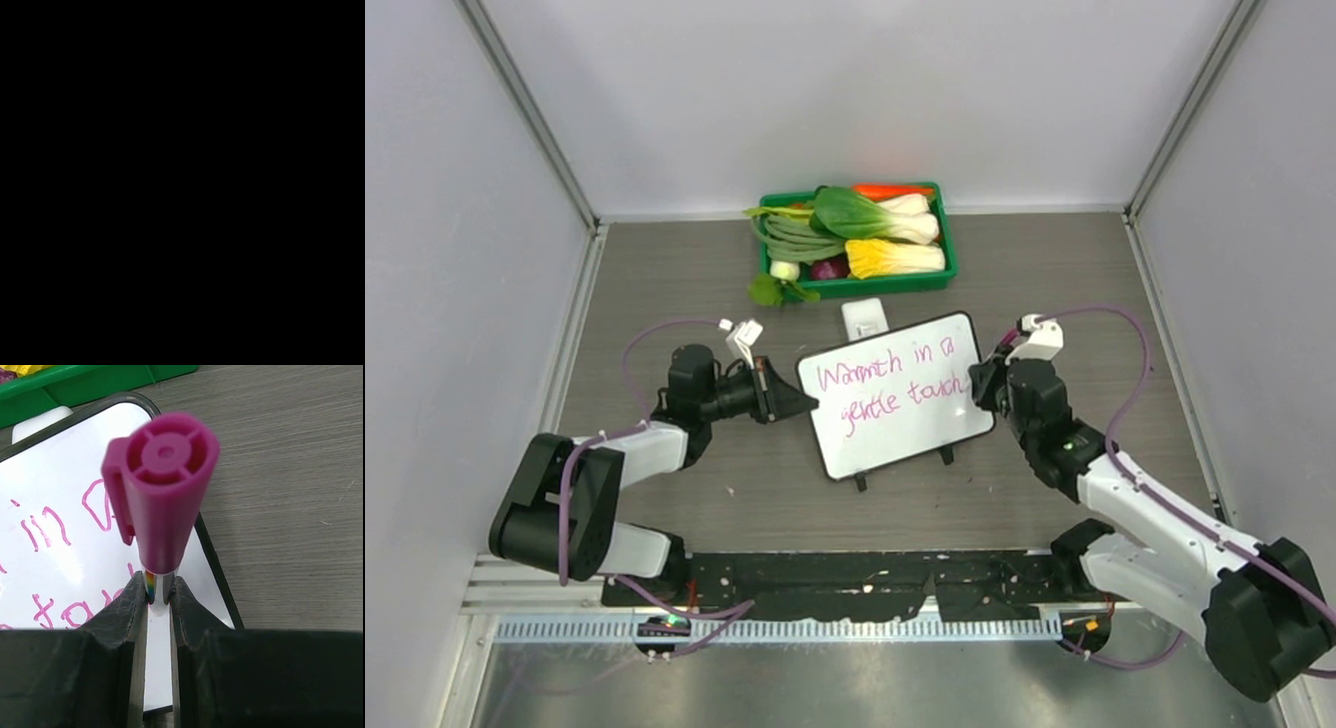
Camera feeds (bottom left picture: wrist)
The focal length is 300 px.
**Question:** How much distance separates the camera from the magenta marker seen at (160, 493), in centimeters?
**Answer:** roughly 4.1 centimeters

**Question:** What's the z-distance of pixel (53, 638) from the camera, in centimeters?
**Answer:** roughly 3.3 centimeters

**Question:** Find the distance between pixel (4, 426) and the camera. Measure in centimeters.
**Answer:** roughly 37.8 centimeters

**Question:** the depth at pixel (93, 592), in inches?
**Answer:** roughly 7.5 inches

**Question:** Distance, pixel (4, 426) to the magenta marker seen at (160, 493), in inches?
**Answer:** roughly 17.2 inches

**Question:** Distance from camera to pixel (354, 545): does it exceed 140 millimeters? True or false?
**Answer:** true

